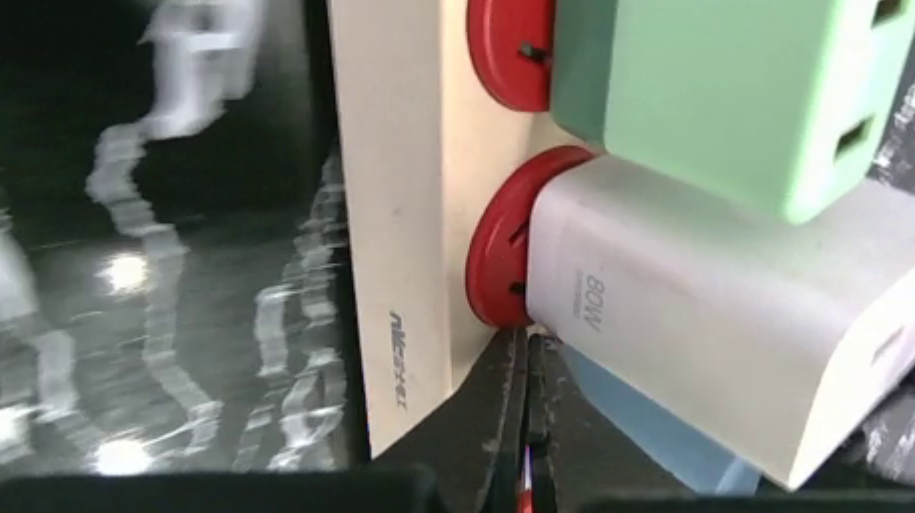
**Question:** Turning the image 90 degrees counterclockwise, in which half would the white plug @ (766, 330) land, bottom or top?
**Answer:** top

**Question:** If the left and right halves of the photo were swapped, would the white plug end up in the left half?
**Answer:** yes

